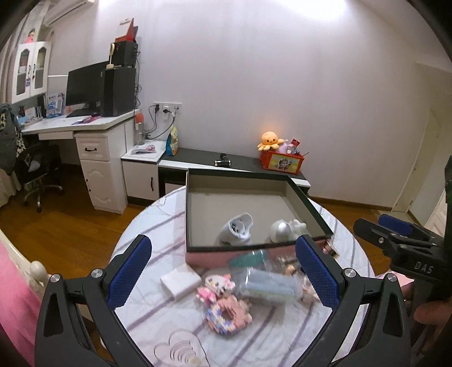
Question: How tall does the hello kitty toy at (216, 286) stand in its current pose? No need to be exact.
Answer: ~3 cm

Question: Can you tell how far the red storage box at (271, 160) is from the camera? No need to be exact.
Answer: ~132 cm

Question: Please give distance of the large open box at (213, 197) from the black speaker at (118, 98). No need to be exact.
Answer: ~111 cm

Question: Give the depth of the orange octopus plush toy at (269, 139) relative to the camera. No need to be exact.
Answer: ~128 cm

